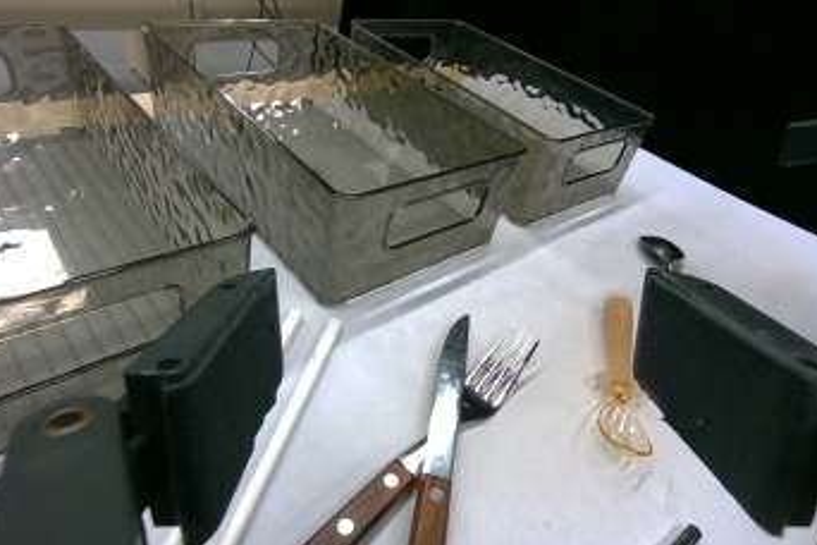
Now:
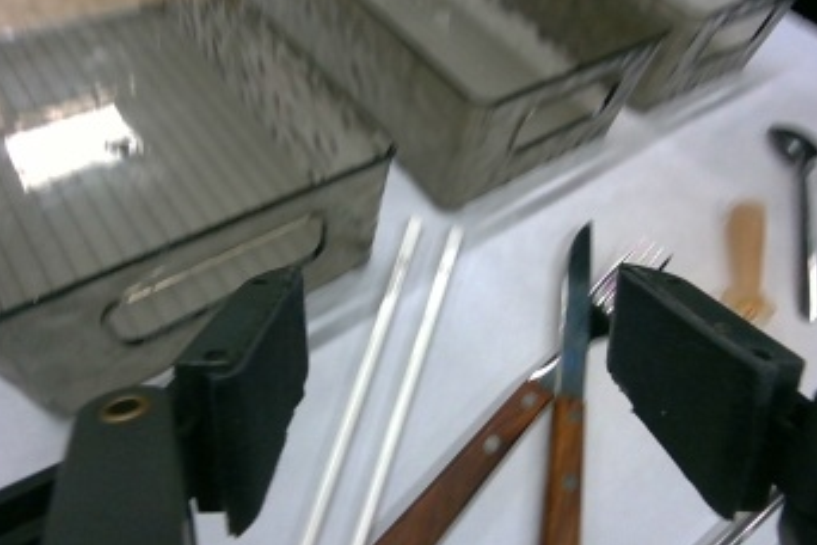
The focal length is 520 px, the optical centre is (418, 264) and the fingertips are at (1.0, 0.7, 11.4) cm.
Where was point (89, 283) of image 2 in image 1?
out of view
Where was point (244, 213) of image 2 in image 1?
[96, 274]
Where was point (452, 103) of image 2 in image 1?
[322, 198]
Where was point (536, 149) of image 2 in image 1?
[415, 248]
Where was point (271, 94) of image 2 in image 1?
[163, 199]
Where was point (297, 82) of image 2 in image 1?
[181, 183]
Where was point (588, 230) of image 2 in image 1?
[466, 322]
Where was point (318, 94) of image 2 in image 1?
[197, 190]
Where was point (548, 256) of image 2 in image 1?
[426, 347]
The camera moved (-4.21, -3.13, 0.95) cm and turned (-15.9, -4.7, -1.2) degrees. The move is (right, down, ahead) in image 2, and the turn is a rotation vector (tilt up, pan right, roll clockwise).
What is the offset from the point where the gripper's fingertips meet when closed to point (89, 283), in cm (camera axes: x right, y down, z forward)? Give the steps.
In image 1: out of view, so can't triangulate
Estimated depth ≈ 14.9 cm
Right of the camera = (x - centre x) · depth / focal length = (89 - 418) · 14.9 / 520 = -9.4 cm
Down from the camera = (y - centre y) · depth / focal length = (283 - 264) · 14.9 / 520 = 0.5 cm
Offset = (right, down, depth) - fingertips = (-9.4, 0.5, 14.9) - (1.0, 0.7, 11.4) = (-10.4, -0.2, 3.5) cm
Would closing now pinch that exact spot? no
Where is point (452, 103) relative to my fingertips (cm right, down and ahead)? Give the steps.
In image 1: (322, 198)
Lens distortion: small
Without the rotation = (322, 198) rotated by (15.9, 4.7, 1.2) degrees = (363, 42)
Shift in x = 363 - 452 = -89 px
Pixels from centre = 363 - 418 = -55 px
Depth = (focal length · move right - pixels from centre · move ahead) / shift = (520 · (-4.21) - (-55) · 0.95) / (-89) = (-2189.2 - (-52.25)) / (-89) = -2136.95 / (-89) = 24.0 cm
Right of the camera = (x - centre x) · depth / focal length = (452 - 418) · 24.0 / 520 = 1.6 cm
Down from the camera = (y - centre y) · depth / focal length = (103 - 264) · 24.0 / 520 = -7.4 cm
Offset = (right, down, depth) - fingertips = (1.6, -7.4, 24.0) - (1.0, 0.7, 11.4) = (0.6, -8.1, 12.6) cm
Would closing now pinch that exact spot? no
